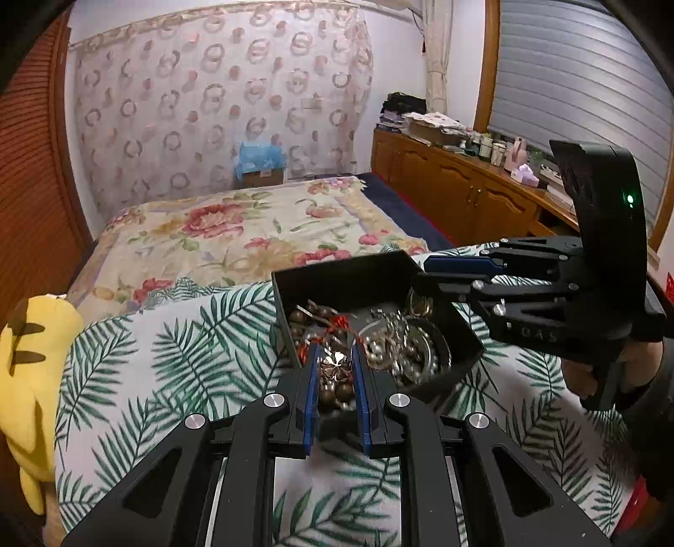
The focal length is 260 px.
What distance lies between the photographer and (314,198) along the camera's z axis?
1157 mm

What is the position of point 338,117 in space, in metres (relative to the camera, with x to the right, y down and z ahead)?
(0.010, -1.332, 1.723)

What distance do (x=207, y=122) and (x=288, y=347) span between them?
1.916 meters

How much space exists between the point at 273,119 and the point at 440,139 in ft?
3.936

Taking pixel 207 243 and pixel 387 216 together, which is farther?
pixel 387 216

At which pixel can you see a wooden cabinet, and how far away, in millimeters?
[463,197], 1350 millimeters

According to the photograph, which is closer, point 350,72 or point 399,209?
point 399,209

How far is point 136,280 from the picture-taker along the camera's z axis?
0.638 meters

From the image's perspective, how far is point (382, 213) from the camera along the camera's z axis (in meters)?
1.089

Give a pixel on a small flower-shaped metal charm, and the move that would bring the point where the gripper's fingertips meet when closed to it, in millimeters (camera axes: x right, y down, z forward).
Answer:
(334, 360), offset (-1, 22, 62)

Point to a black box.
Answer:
[346, 269]

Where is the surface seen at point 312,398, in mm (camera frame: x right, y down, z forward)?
(-8, 38, 82)

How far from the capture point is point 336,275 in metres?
0.229

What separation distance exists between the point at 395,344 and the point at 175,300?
582 mm

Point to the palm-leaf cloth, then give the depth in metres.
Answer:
[168,358], 0.194 metres

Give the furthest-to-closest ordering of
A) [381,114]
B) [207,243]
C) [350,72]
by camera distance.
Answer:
[381,114]
[350,72]
[207,243]

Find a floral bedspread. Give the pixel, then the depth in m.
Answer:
(236, 235), 0.880 m

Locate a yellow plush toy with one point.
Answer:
[30, 378]

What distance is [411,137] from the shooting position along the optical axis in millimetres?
1615

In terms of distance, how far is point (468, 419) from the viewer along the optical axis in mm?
67

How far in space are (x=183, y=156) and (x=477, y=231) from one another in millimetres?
2028

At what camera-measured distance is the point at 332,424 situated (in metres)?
0.135

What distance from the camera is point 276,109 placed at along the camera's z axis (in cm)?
155.3
